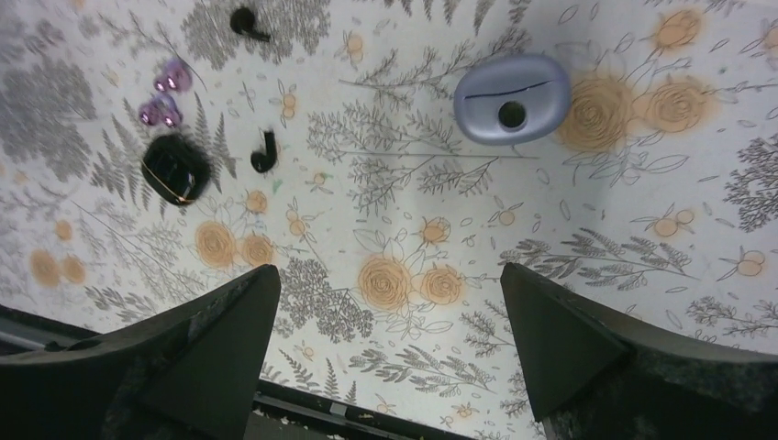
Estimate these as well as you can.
Input: Left or right of the claw is the lavender charging case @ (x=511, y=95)?
Output: Confirmed: right.
Input: How far does the hand need to go straight ahead to be even with the black earbud @ (x=263, y=159)?
Output: It's 139 millimetres.
Input: Relative to my fingertips, how far to the side is the black earbud @ (x=263, y=159)?
Output: Roughly 93 millimetres to the left.
Input: Suppose you drive the end effector forward by 200 millimetres. Would you still come up short of the lavender charging case? True or false?
Output: False
